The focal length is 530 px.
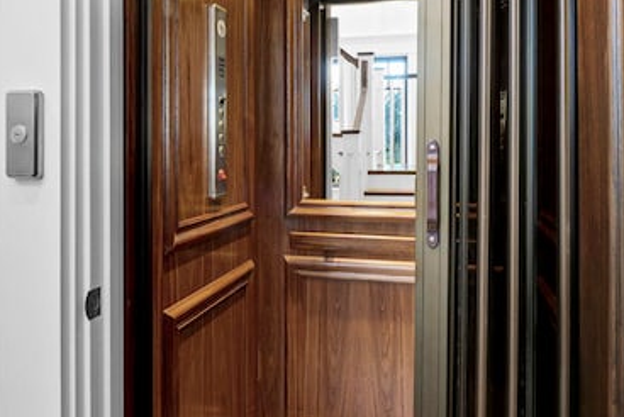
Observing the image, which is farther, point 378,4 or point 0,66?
point 378,4

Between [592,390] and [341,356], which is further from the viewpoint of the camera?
[341,356]

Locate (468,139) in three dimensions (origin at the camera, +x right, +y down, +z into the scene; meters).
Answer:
(0.29, -0.13, 0.98)

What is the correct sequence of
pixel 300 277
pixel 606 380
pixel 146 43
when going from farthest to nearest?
pixel 300 277 > pixel 146 43 > pixel 606 380

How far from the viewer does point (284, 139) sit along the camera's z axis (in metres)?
2.17

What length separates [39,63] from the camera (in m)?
0.88

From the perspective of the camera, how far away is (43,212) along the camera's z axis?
91 cm

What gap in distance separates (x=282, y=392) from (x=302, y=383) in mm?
90

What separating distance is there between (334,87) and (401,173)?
46cm

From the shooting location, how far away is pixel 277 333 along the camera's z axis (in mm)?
2261

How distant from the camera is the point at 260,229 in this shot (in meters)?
2.24

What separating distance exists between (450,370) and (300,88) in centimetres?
143

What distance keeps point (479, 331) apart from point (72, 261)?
0.74m

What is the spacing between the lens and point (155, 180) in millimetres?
1191

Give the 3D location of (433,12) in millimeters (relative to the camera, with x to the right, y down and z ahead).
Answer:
(222, -359, 932)

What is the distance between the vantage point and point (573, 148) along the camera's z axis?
2.92 ft

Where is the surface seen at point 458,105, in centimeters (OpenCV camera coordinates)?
(27, -19, 97)

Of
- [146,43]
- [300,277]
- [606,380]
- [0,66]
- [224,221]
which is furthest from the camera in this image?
[300,277]

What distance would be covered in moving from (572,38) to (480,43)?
157 millimetres

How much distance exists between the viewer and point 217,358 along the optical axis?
1889mm

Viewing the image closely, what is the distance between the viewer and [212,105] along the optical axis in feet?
5.79

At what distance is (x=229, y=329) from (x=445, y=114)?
133 centimetres

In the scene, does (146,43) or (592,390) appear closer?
(592,390)
